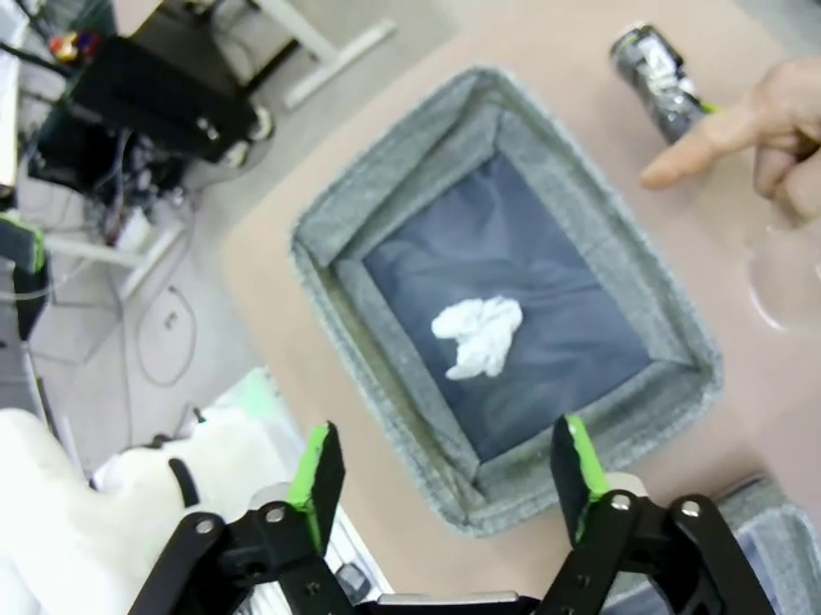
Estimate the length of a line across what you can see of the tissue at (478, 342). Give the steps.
Real span ≈ 5.7 cm
Opposite edges: (475, 299), (481, 373)
Span in the image = √((481 - 475)² + (373 - 299)²) = 74 px
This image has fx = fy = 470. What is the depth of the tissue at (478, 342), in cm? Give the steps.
Distance = focal length × real span / span in the image = 470 × 5.7 / 74 = 36.2 cm
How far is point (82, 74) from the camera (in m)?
0.907
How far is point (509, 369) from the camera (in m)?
0.367
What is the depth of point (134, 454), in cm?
42.6
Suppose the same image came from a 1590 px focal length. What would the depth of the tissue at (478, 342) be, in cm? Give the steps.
Distance = focal length × real span / span in the image = 1590 × 5.7 / 74 = 122.5 cm
